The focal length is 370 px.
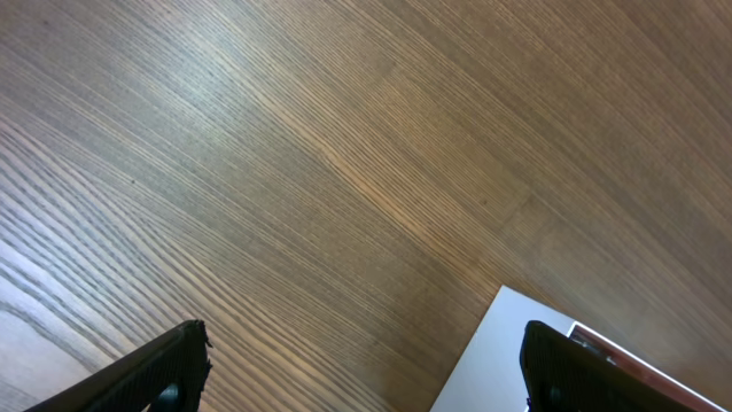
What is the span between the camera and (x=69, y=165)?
0.268 m

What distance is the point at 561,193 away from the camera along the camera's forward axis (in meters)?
0.337

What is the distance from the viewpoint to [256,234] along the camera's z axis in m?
0.293

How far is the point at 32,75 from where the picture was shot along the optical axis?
262 millimetres

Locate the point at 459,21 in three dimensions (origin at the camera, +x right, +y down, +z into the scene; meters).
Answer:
(0.079, -0.157, 0.315)

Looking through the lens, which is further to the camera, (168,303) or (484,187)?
(484,187)

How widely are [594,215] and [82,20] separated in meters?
0.448

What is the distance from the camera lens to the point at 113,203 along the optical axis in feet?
0.900

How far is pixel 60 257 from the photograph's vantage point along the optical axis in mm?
270

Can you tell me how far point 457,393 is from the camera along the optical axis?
0.303 m

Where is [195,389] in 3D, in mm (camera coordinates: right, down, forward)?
(-41, 45, 90)

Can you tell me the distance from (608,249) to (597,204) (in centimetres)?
4.5

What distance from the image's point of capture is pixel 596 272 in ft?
1.136

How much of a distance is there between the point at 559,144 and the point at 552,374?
30.3 centimetres

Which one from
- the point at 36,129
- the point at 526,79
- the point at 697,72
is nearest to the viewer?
the point at 36,129

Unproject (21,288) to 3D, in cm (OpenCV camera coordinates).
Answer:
(-24.9, 6.0, 26.7)

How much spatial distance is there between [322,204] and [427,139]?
0.103m

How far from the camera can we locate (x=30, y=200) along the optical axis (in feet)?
0.870

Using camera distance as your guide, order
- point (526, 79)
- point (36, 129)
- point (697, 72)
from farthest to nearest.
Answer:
point (697, 72) → point (526, 79) → point (36, 129)

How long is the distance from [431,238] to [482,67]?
15.3 cm

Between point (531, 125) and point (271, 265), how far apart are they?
0.254 m

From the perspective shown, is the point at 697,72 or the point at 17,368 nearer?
the point at 17,368

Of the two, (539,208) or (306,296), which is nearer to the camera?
(306,296)
